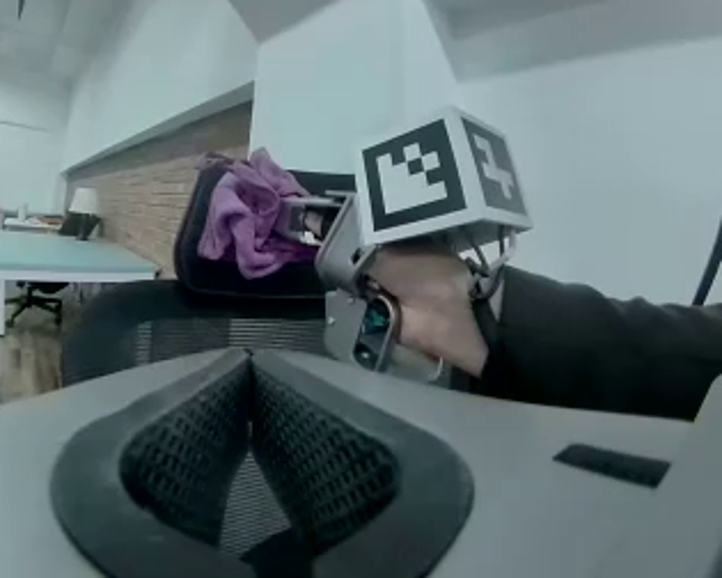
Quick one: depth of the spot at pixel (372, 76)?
52 centimetres
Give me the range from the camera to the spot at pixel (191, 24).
102 centimetres
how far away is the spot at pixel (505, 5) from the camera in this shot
53 centimetres
